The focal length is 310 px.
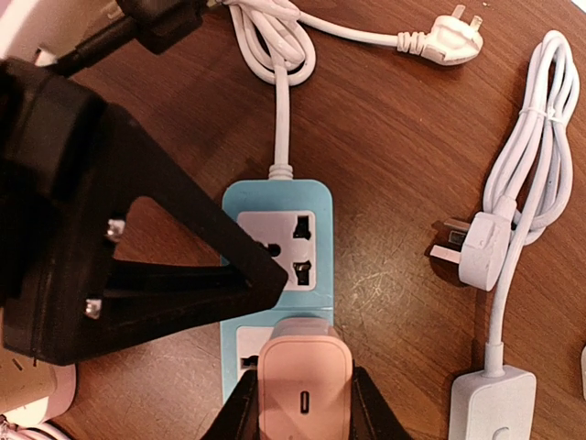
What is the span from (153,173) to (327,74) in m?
0.148

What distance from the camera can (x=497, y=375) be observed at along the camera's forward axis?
0.405 feet

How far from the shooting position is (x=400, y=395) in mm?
144

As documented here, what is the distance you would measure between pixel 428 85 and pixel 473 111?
34 millimetres

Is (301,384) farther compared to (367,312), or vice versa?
(367,312)

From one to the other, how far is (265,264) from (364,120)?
0.113 metres

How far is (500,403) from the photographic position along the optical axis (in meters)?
0.114

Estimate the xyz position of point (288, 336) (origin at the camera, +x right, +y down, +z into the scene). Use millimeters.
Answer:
(-2, 33, 83)

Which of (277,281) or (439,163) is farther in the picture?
(439,163)

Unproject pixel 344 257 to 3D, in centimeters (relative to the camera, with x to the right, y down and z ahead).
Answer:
(2.4, 2.0, 15.9)

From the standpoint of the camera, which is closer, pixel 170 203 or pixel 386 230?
pixel 170 203

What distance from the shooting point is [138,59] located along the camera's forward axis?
190 mm

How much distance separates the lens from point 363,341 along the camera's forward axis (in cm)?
15.1

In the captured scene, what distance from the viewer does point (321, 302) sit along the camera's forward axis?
126 millimetres

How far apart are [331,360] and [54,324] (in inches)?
2.89

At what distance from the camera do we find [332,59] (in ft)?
0.592

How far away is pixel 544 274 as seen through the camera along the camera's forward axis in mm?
150

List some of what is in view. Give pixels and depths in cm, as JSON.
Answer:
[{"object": "pink plug", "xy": [304, 383], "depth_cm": 8.0}]
